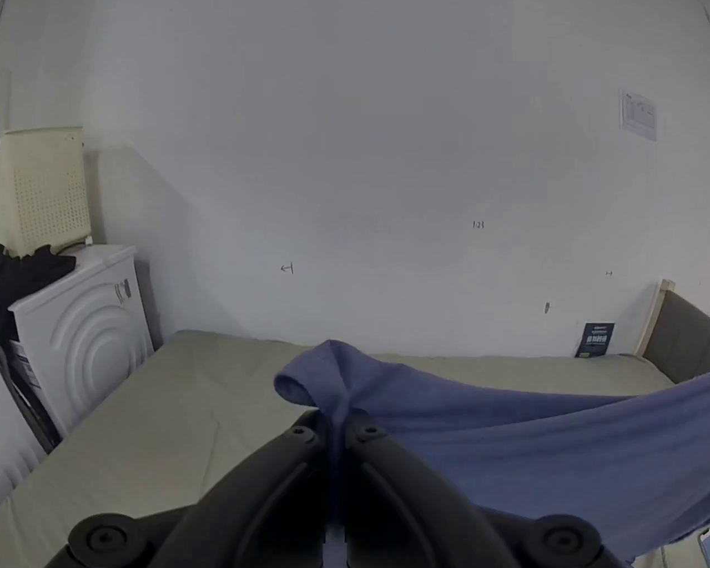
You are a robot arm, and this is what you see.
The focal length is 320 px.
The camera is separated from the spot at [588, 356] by 1119 millimetres.
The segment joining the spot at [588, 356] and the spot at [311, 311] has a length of 1197 millimetres.
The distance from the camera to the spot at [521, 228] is 978 millimetres.
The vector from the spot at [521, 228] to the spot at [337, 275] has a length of 660 millimetres.
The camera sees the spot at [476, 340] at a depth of 1131 millimetres.
